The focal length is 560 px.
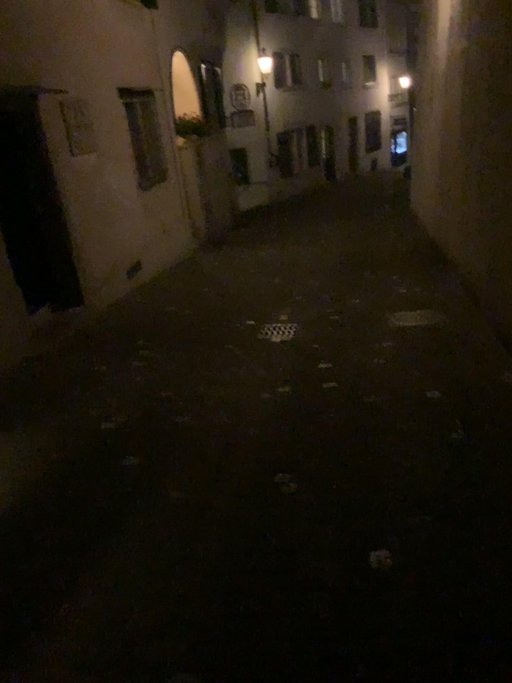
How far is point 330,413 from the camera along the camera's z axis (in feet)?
11.3

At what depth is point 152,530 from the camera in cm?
248

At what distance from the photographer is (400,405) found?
3385mm

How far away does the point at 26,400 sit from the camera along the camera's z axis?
403cm

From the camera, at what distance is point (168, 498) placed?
2.72 metres

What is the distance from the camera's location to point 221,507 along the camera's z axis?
103 inches

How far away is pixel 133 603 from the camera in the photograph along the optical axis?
206 cm

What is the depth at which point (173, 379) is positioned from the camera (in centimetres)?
428

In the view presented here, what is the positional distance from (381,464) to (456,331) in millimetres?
2073

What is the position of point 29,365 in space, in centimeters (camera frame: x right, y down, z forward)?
(-193, 27, 484)

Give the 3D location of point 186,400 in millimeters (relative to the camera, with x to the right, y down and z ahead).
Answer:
(-468, 454, 3881)

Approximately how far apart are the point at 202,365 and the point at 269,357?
539mm

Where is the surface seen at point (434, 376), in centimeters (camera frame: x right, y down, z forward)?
(120, 28, 378)

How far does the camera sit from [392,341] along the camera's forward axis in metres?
4.48
